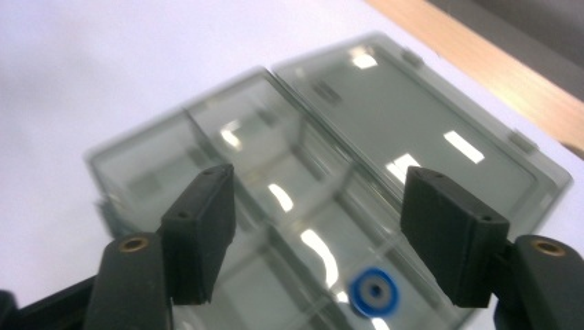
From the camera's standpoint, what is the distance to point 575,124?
0.949 ft

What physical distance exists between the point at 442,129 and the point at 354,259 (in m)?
0.14

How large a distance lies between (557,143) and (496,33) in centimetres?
155.1

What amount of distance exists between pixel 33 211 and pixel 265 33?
0.24 metres

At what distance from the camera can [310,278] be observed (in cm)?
18.5

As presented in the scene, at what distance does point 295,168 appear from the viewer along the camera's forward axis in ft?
0.73

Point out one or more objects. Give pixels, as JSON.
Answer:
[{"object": "small blue ring", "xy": [373, 293]}]

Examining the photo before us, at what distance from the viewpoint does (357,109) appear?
252 mm

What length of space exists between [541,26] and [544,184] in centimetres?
180.2

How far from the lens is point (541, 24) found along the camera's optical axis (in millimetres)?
1505

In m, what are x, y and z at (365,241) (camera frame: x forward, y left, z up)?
(0.199, -0.049, -0.051)

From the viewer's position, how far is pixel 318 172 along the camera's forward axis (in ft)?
0.73

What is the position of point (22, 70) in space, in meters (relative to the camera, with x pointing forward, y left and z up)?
(0.261, 0.236, 0.083)

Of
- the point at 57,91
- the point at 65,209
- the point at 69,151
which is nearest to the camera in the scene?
the point at 65,209

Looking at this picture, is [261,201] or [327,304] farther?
[261,201]

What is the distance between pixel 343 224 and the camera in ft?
0.67

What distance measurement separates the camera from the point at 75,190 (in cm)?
20.8

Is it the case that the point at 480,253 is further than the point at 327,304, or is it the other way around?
the point at 327,304
